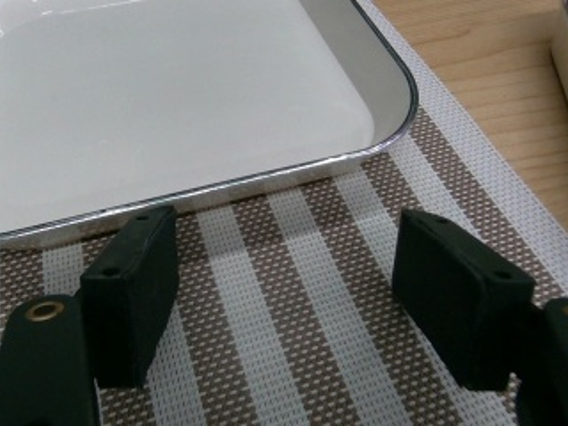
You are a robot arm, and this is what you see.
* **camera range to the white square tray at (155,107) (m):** 0.135
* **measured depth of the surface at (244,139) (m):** 0.130
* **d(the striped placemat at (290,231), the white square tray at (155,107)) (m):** 0.068
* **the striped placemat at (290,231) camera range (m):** 0.115
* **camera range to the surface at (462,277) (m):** 0.069
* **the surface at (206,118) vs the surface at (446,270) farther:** surface at (206,118)
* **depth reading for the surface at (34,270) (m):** 0.105
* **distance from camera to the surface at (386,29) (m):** 0.162
